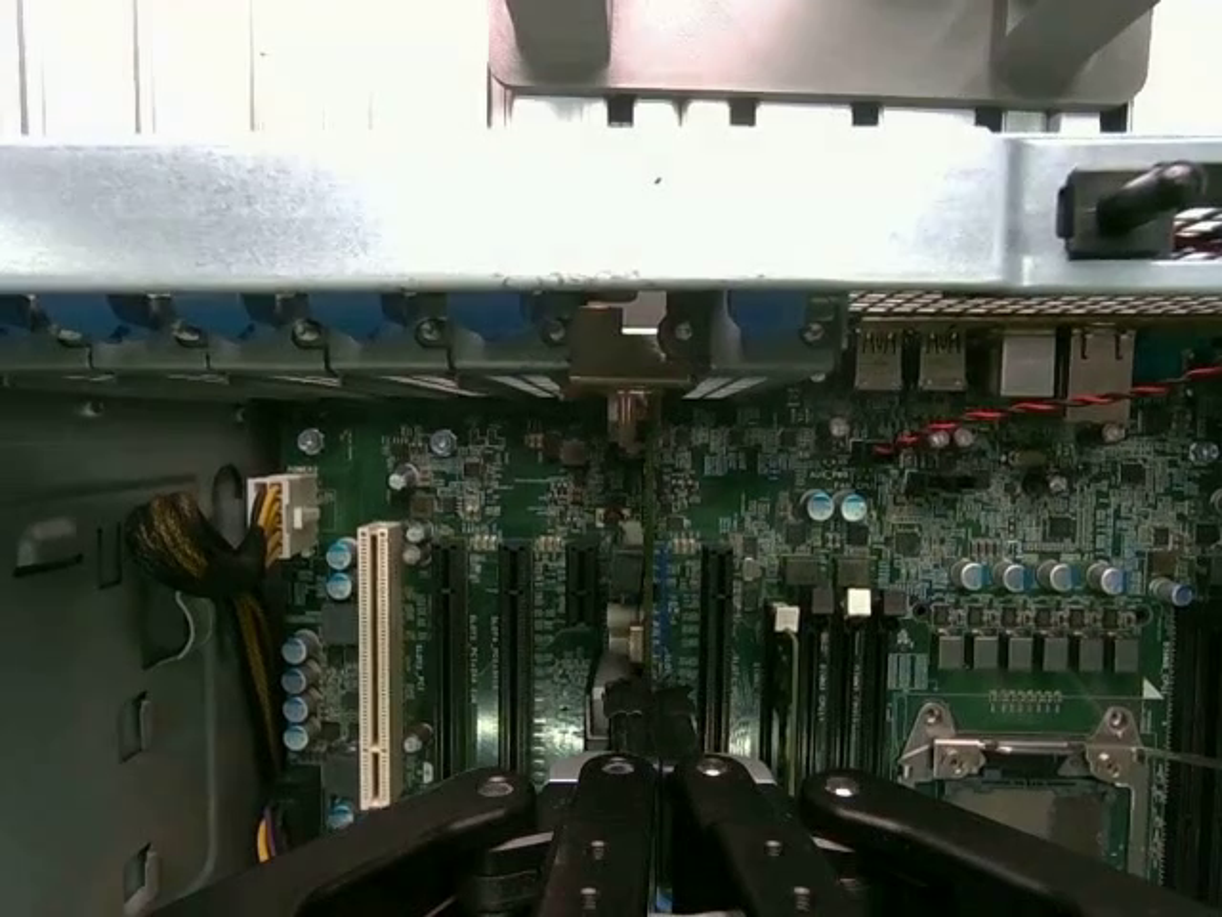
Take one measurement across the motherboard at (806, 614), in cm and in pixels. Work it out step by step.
Physical size ≈ 27.4 cm
Edges: (285, 588), (1176, 633)
Size in pixels = √((1176 − 285)² + (633 − 588)²) = 892 px
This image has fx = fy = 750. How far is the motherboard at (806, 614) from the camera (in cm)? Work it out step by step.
Depth = focal length × physical size ÷ size in pixels = 750 × 27.4 ÷ 892 = 23.0 cm
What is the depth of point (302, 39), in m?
0.242
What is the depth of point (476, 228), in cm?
7.9
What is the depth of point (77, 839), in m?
0.161
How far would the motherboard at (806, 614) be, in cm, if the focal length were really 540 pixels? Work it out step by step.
Depth = focal length × physical size ÷ size in pixels = 540 × 27.4 ÷ 892 = 16.6 cm
